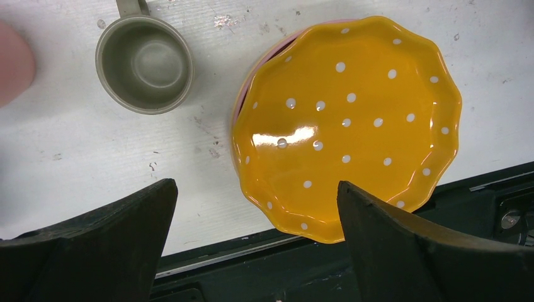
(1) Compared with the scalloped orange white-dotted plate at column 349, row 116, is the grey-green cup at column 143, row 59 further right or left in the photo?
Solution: left
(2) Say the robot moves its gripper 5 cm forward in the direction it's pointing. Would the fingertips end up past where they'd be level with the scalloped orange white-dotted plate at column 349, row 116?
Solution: no
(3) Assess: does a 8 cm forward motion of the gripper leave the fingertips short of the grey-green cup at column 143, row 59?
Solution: yes
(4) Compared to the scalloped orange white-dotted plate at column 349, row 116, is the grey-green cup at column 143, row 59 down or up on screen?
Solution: up
